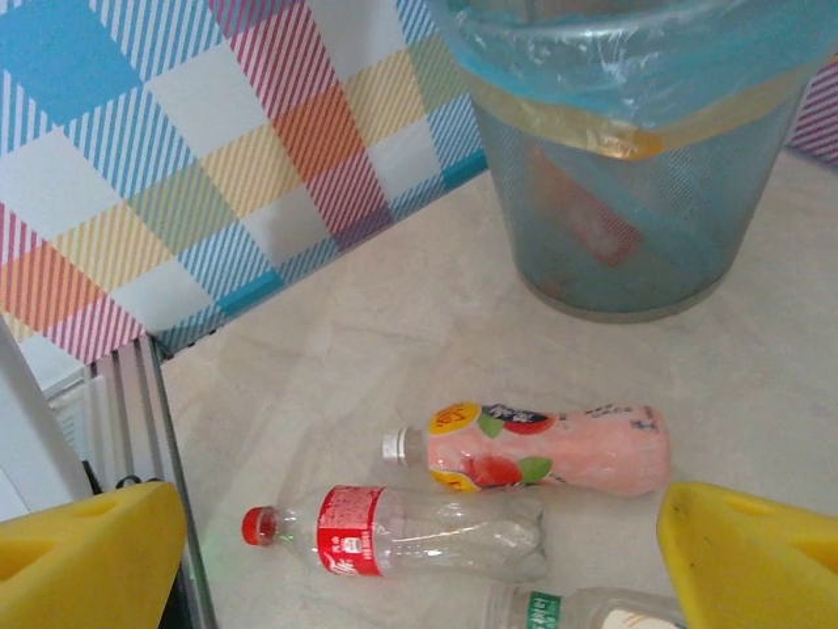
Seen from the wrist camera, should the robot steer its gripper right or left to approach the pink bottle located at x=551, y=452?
right
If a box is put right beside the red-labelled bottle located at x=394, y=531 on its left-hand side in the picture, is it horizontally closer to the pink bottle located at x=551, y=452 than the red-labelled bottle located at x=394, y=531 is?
no
